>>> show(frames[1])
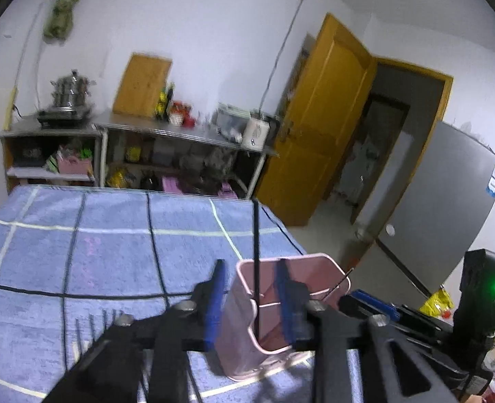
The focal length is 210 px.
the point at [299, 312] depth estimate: 7.2 cm
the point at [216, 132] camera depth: 142.9 cm
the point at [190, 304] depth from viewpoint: 7.5 cm
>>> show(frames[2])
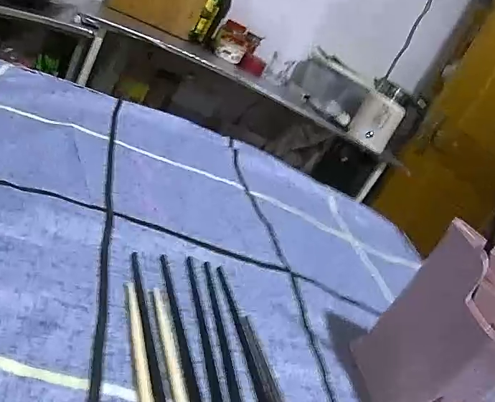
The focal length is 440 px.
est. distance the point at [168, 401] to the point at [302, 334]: 14.4 cm
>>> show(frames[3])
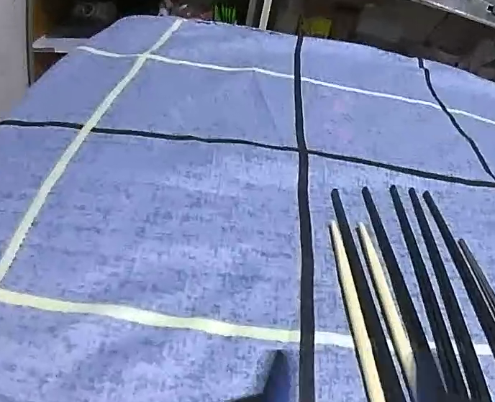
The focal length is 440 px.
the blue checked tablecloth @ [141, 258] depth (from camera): 22.3 cm
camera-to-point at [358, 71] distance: 48.0 cm
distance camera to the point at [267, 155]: 31.3 cm
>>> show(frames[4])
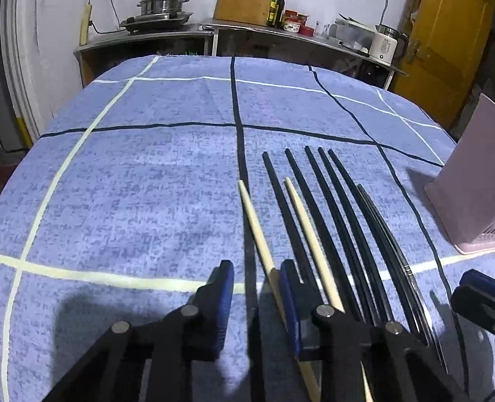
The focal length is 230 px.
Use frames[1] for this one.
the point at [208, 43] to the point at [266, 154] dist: 94.0 cm
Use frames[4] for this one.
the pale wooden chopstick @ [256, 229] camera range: 14.4 cm
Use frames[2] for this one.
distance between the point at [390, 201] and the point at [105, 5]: 126.5 cm
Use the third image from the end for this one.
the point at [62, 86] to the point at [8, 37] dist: 80.4 cm
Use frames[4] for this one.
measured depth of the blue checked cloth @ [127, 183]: 15.5 cm
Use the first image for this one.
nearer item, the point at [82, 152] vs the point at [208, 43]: The point at [82, 152]
